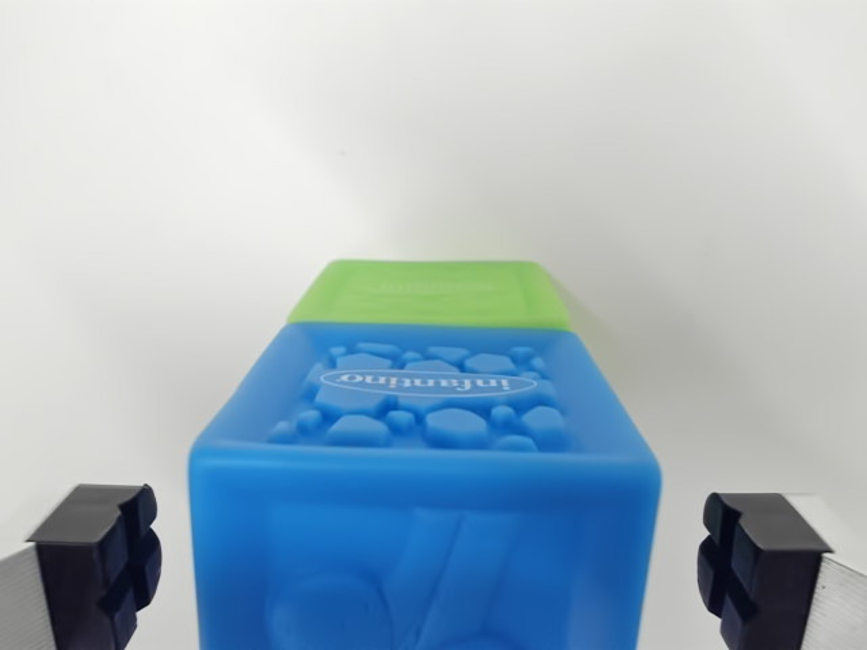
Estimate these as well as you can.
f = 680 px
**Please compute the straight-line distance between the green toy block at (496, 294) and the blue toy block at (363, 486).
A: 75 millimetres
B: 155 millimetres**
A

